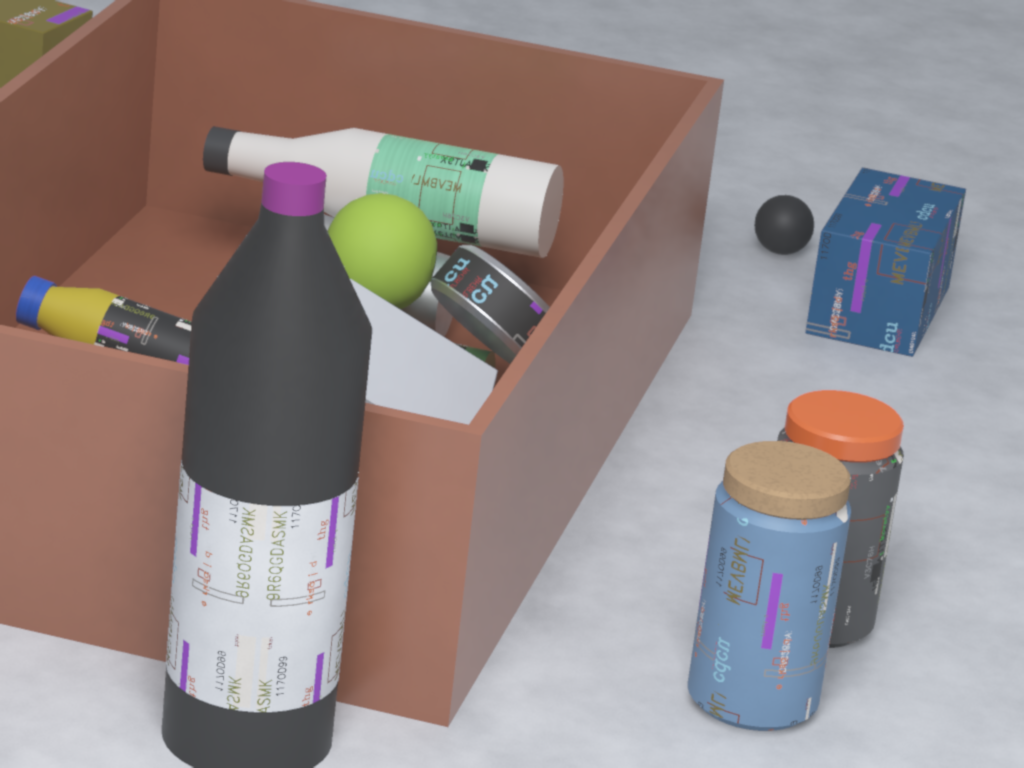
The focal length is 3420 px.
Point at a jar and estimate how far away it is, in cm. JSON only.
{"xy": [770, 585], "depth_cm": 177.5}
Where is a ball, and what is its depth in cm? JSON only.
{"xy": [784, 224], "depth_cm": 241.1}
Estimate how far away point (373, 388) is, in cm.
195.0
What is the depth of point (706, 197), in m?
2.279
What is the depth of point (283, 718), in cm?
170.8
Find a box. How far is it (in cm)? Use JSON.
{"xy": [885, 261], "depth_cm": 227.5}
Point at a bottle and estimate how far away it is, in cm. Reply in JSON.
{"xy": [417, 175], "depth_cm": 217.6}
